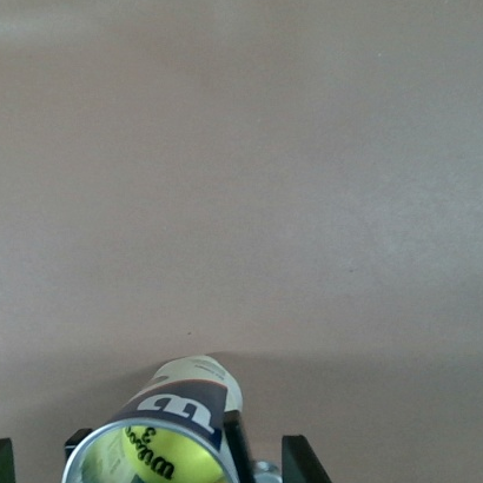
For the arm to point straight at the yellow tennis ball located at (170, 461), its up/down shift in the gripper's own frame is 3.3 cm down.
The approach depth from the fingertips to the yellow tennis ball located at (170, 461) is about 5.0 cm.
